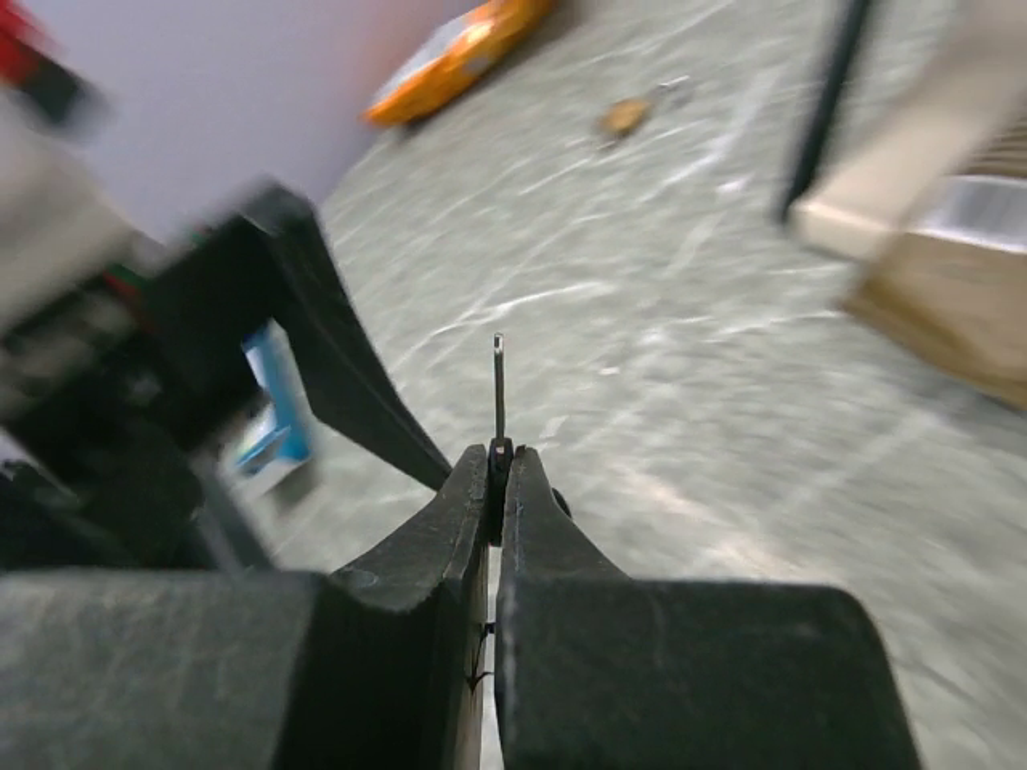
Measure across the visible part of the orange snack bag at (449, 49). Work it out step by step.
Physical size ≈ 6.7 cm
Edge pixels: (435, 33), (477, 79)
Size in the image = √((477 - 435)² + (79 - 33)²) = 62 px
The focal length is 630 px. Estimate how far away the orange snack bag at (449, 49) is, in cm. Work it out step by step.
Distance = focal length · physical size / size in the image = 630 · 6.7 / 62 = 68.1 cm
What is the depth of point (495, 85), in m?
0.701
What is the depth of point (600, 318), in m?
0.443
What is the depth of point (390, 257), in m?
0.624
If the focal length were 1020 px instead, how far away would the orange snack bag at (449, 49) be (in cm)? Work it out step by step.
Distance = focal length · physical size / size in the image = 1020 · 6.7 / 62 = 110.2 cm
